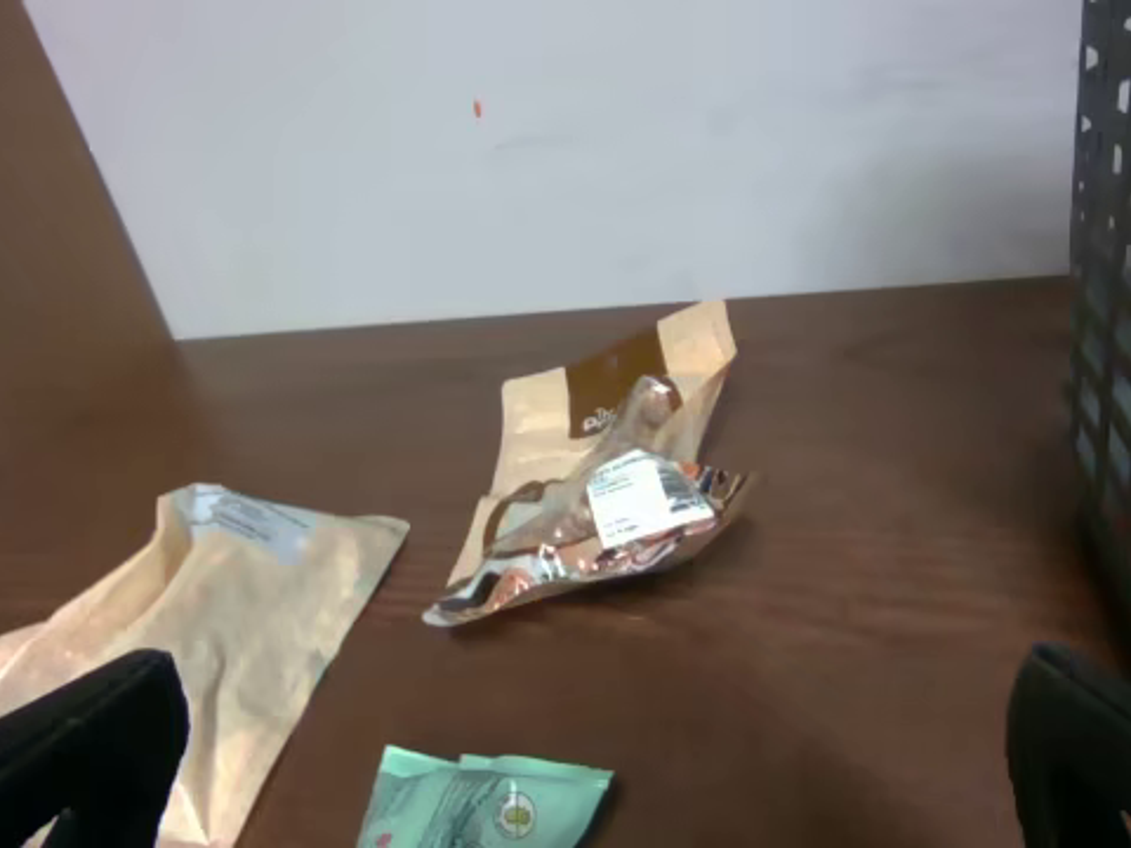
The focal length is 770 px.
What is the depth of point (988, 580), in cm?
32.1
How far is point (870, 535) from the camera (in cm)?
35.7
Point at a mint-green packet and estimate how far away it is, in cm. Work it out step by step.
Location: (481, 802)
Opposite edges: (373, 797), (602, 797)
Span in the image = 602 − 373 = 229 px
Real span ≈ 7.5 cm
Depth = focal length × real span / span in the image = 770 × 7.5 / 229 = 25.2 cm
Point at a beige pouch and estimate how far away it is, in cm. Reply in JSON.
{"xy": [241, 592], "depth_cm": 34.8}
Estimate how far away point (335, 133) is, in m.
0.607
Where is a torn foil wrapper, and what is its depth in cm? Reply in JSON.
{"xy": [602, 526], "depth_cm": 33.1}
